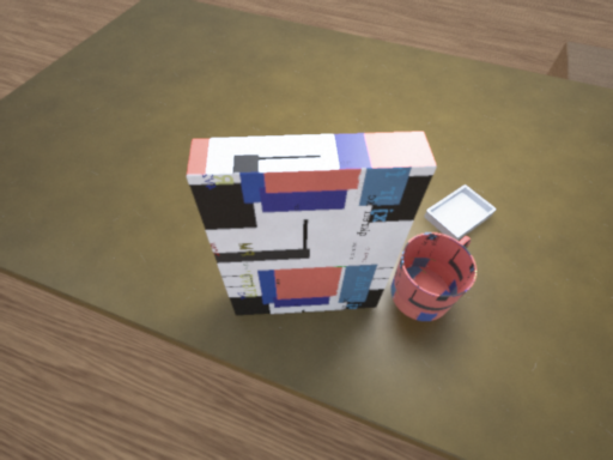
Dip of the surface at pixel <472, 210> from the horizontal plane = 1°
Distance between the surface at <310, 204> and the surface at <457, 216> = 34.7 cm
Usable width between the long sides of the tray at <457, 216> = 5.4 cm
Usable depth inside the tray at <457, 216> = 1.4 cm
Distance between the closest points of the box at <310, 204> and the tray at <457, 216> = 13.7 cm
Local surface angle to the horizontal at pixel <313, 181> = 90°
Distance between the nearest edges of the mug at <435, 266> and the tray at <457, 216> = 3.3 cm
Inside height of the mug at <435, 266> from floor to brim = 7.4 cm
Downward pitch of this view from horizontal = 55°
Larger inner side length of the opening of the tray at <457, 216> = 8.1 cm
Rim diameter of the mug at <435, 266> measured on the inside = 8.1 cm
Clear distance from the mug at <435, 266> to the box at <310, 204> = 1.9 cm
